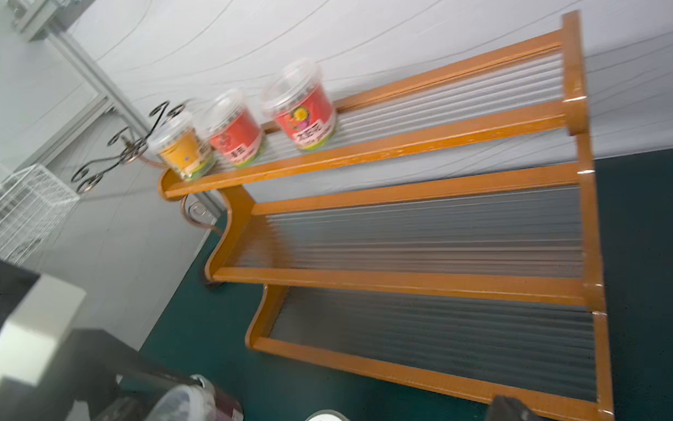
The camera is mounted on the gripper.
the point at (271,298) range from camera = 66.5 centimeters
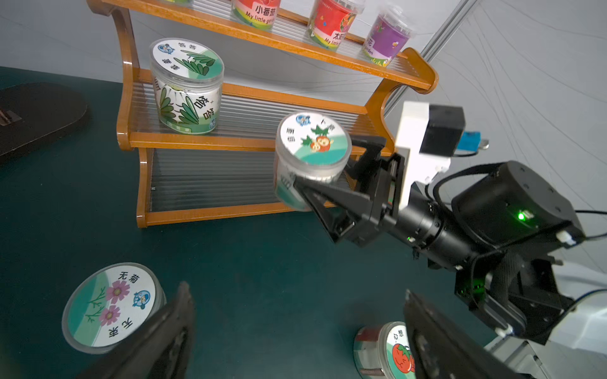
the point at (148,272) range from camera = 25.9 centimeters
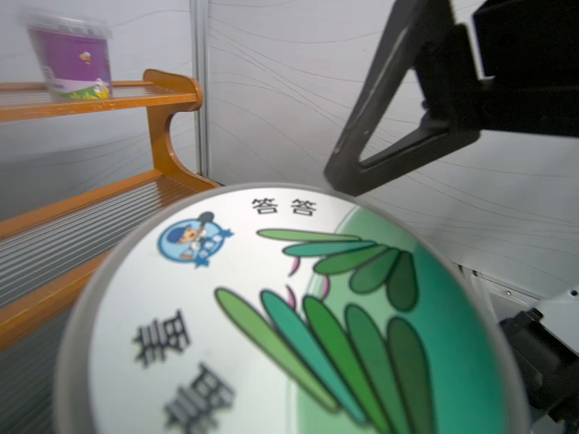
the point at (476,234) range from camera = 55.5 centimeters
